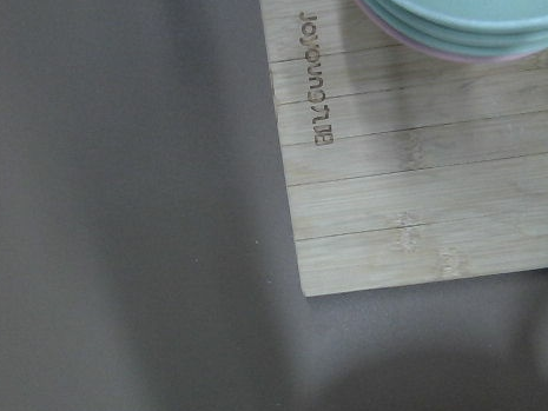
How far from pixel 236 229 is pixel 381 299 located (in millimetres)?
96

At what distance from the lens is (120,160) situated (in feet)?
1.070

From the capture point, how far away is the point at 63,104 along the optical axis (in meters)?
0.325

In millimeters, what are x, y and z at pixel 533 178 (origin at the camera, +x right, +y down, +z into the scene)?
(140, -15, 285)

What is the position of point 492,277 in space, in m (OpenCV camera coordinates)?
(0.127, 0.042, 0.312)

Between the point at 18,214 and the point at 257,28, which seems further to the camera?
the point at 18,214

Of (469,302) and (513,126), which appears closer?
(513,126)

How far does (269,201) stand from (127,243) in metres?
0.089

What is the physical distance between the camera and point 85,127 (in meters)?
0.326

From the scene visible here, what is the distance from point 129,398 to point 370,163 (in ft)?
0.683

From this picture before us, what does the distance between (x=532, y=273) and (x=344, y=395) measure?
13.3 centimetres

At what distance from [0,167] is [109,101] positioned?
0.253 ft

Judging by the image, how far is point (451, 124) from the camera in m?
0.286

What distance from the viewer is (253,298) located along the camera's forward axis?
329 millimetres

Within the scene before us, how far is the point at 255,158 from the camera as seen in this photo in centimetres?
31.7

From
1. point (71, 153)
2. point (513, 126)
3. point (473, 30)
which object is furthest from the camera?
point (71, 153)

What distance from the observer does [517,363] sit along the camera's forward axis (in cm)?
31.7

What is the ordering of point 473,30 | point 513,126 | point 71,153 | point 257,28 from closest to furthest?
1. point 473,30
2. point 513,126
3. point 257,28
4. point 71,153

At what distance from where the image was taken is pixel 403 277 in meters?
0.301

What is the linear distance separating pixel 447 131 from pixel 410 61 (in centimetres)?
4.2

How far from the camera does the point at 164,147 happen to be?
322mm

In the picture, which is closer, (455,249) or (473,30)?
(473,30)

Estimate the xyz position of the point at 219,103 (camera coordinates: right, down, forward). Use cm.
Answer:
(-3.1, -5.9, 31.5)
